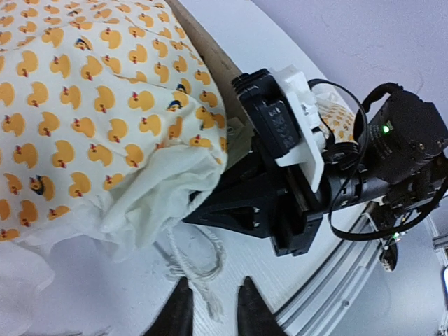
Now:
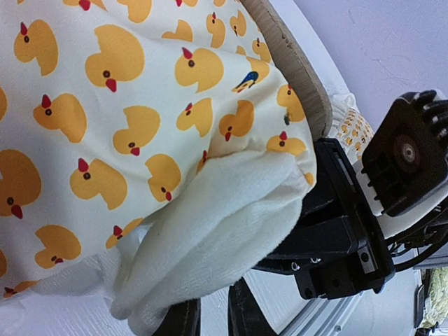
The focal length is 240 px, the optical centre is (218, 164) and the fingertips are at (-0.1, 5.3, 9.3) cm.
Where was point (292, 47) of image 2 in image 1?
[229, 68]
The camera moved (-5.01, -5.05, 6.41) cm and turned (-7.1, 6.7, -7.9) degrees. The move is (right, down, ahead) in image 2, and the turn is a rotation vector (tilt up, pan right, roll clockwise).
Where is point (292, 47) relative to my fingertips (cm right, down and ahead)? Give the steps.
In image 1: (229, 68)
Lens distortion: too large to triangulate
Depth by eye ~ 14.6 cm
Right of the camera ~ 5.1 cm
Down from the camera ~ -8.0 cm
Offset = (right, down, depth) - fingertips = (5.1, -8.0, 14.6) - (-0.1, 5.3, 9.3) = (5.2, -13.3, 5.3) cm
Between the fingers? no
